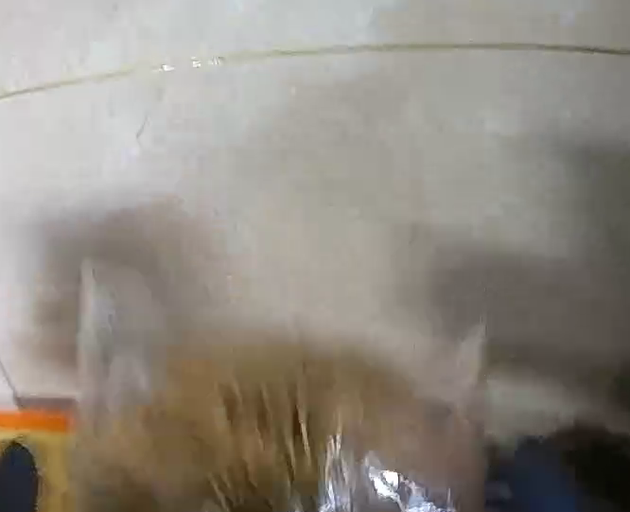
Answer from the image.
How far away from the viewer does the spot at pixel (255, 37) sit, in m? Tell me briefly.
0.260 m from the camera.
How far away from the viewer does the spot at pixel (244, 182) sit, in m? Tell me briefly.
0.300 m from the camera.
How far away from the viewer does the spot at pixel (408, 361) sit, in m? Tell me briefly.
0.356 m from the camera.
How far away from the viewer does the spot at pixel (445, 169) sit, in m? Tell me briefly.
0.287 m from the camera.
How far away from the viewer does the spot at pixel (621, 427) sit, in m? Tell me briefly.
0.373 m from the camera.
